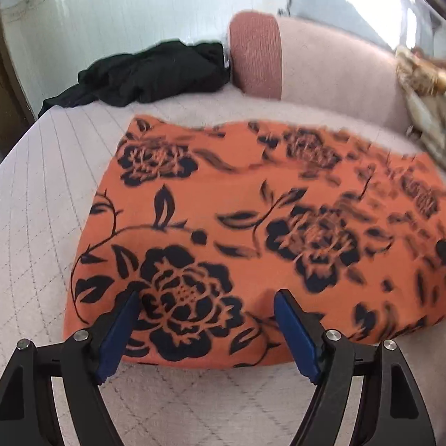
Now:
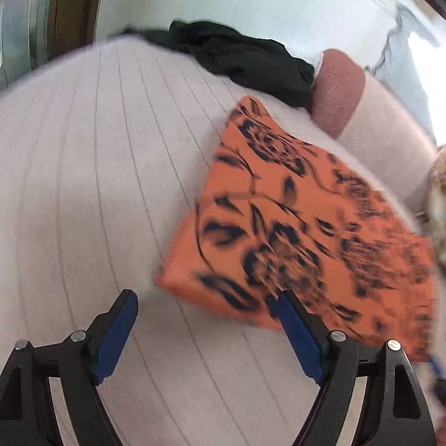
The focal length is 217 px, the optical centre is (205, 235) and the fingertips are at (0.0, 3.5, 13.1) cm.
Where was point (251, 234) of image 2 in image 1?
[117, 276]
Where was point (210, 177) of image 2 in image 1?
[82, 236]
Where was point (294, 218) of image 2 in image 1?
[179, 232]
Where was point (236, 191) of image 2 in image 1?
[98, 239]
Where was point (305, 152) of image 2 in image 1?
[206, 141]
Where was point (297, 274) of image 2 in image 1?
[189, 299]
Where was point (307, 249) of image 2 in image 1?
[202, 263]
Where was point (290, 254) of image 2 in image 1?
[173, 278]
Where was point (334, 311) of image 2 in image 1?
[271, 325]
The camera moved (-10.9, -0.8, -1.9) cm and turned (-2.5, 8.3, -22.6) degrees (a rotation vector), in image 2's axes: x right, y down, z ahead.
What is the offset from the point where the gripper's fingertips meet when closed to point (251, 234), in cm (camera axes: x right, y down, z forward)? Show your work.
In image 1: (117, 276)
Lens distortion: small
With the camera's turn undone = (117, 276) rotated by (2.5, -8.3, 22.6) degrees = (71, 223)
Parallax in x = 71 - 251 = -180 px
Pixels from centre = 71 - 205 = -134 px
Depth = (focal length * move right - pixels from centre * move ahead) / parallax = (217 * (-10.9) - (-134) * (-1.9)) / (-180) = (-2365.3 - 254.6) / (-180) = -2619.9 / (-180) = 14.6 cm
Right of the camera = (x - centre x) * depth / focal length = (251 - 205) * 14.6 / 217 = 3.1 cm
Down from the camera = (y - centre y) * depth / focal length = (234 - 235) * 14.6 / 217 = -0.1 cm
From the fingertips = (right, down, depth) - fingertips = (3.1, -0.1, 14.6) - (0.0, 3.5, 13.1) = (3.1, -3.6, 1.5) cm
Between the fingers? no
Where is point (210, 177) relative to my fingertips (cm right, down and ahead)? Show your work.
In image 1: (82, 236)
Lens distortion: too large to triangulate
Depth by eye ~ 15.3 cm
Right of the camera = (x - centre x) * depth / focal length = (210 - 205) * 15.3 / 217 = 0.4 cm
Down from the camera = (y - centre y) * depth / focal length = (177 - 235) * 15.3 / 217 = -4.1 cm
From the fingertips = (right, down, depth) - fingertips = (0.4, -4.1, 15.3) - (0.0, 3.5, 13.1) = (0.4, -7.6, 2.2) cm
Between the fingers? no
